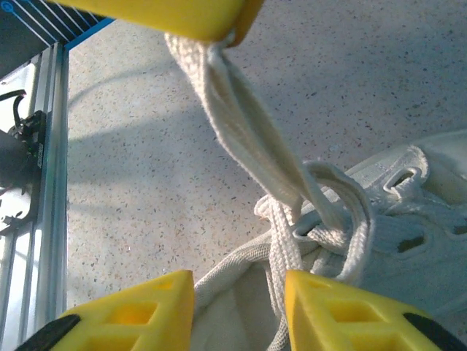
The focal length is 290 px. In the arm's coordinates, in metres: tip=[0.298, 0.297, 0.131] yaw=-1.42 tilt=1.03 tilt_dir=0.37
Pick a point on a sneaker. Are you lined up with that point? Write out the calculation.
Sneaker: pixel (383, 229)
Where the gripper would land if lowered vertically: (299, 315)
Error right in the picture ≈ 0.053 m
Error up in the picture ≈ 0.025 m
Picture right, in the arm's axes = (cos(yaw), sin(yaw)) = (cos(-1.42), sin(-1.42)) = (0.150, -0.989)
Picture up, in the arm's axes = (-sin(yaw), cos(yaw)) = (0.989, 0.150)
Move = error right · picture right + error up · picture up = 0.053 · (0.150, -0.989) + 0.025 · (0.989, 0.150) = (0.033, -0.049) m
Target = tip + move = (0.298, 0.297) + (0.033, -0.049) = (0.331, 0.248) m
Length of the move = √(0.033² + (-0.049)²) = 0.059 m
Lined up (within 0.02 m)? 0.059 ≥ 0.02, so no
